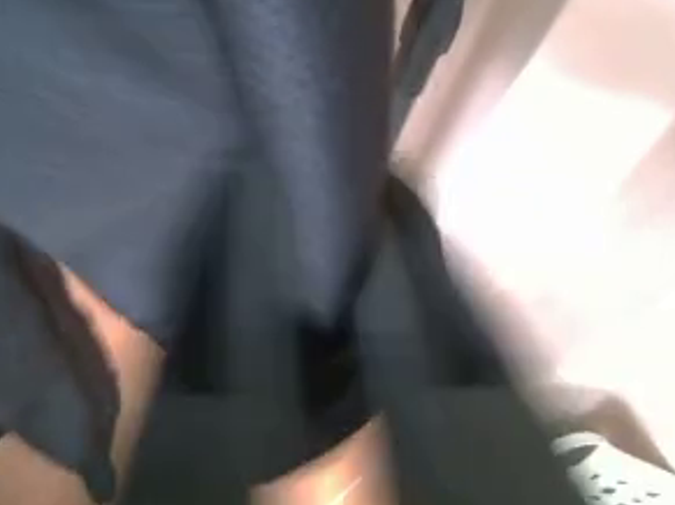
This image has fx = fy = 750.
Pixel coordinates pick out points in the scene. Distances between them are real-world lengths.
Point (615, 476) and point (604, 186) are 34.7cm apart.
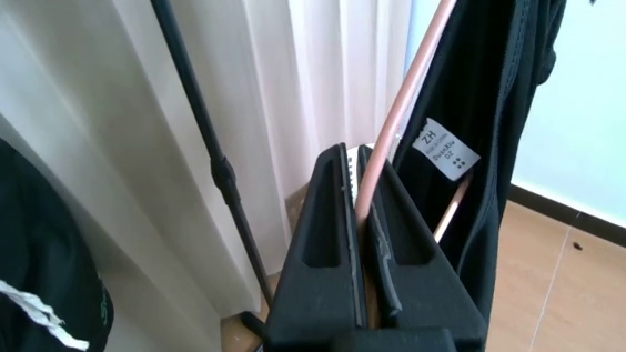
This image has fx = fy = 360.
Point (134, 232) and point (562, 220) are 148.2cm apart.
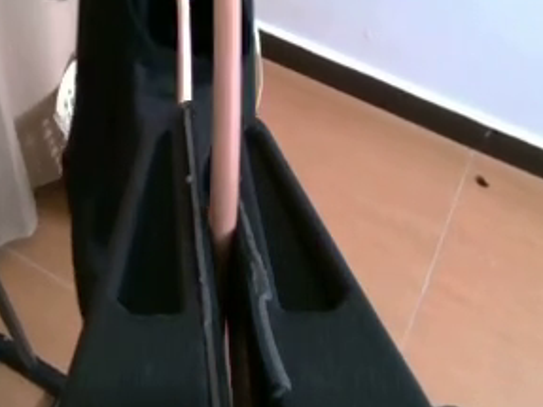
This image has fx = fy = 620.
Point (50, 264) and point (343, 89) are 88.0cm apart.
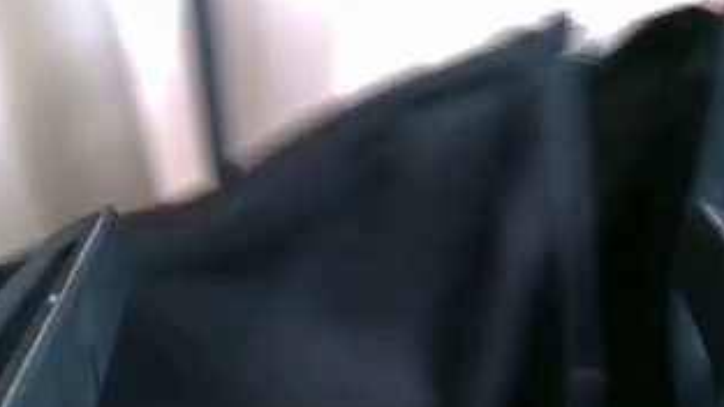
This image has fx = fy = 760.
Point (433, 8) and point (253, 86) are 20.5cm apart.
